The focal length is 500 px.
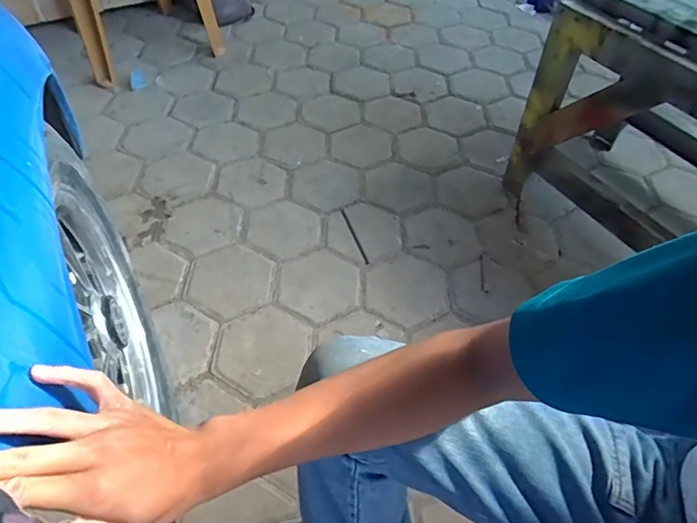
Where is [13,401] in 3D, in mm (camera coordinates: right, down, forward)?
(-209, 88, 318)

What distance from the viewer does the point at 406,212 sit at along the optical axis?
1.297 m

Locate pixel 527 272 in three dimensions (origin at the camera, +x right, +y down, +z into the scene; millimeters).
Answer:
(432, 26, 1191)

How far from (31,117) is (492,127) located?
1364 millimetres

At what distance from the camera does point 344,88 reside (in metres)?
1.691

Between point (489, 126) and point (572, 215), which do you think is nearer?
point (572, 215)

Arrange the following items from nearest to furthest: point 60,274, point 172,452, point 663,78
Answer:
point 172,452
point 60,274
point 663,78

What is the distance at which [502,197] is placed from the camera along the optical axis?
4.502ft

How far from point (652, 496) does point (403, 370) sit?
27.9 centimetres

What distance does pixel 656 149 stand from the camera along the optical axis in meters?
1.297

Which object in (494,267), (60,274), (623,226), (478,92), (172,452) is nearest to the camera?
(172,452)

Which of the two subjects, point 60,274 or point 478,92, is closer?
point 60,274

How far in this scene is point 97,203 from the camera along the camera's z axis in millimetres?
856

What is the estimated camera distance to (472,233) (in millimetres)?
1248

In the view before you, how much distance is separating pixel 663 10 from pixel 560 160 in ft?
1.241

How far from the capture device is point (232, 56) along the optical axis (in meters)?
1.827

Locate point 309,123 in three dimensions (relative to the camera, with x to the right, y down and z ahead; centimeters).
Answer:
(-12.3, -44.1, 159.3)

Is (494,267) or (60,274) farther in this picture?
(494,267)

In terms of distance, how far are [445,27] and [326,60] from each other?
0.507 metres

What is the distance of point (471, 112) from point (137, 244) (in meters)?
1.070

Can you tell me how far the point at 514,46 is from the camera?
71.69 inches

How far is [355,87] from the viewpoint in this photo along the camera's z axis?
5.560 feet

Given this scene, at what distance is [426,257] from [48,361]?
0.972 m
